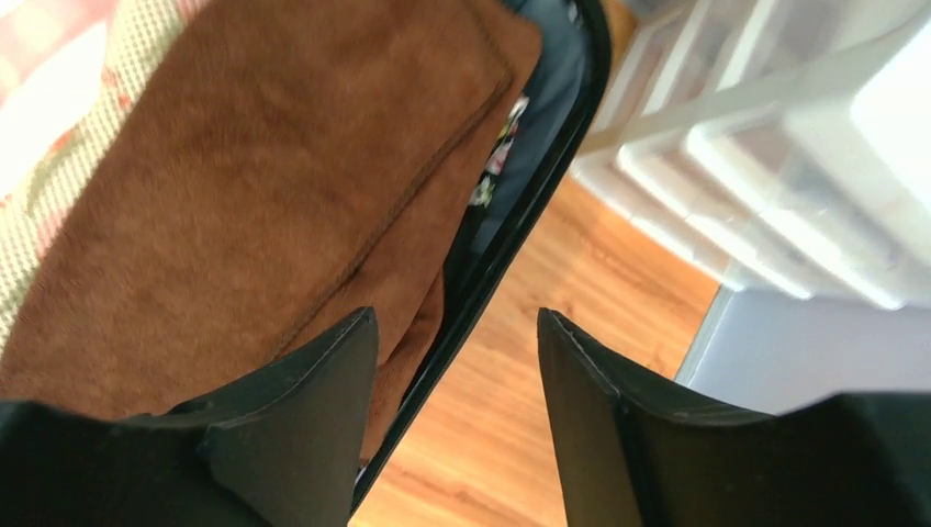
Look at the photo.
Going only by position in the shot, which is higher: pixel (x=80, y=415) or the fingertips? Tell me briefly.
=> The fingertips are higher in the shot.
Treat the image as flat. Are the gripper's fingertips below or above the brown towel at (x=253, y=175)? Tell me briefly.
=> The gripper's fingertips appear below the brown towel at (x=253, y=175) in the image.
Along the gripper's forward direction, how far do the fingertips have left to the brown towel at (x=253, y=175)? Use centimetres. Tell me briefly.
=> Still 13.2 cm.
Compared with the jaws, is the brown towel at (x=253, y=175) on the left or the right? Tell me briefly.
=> The brown towel at (x=253, y=175)? left.
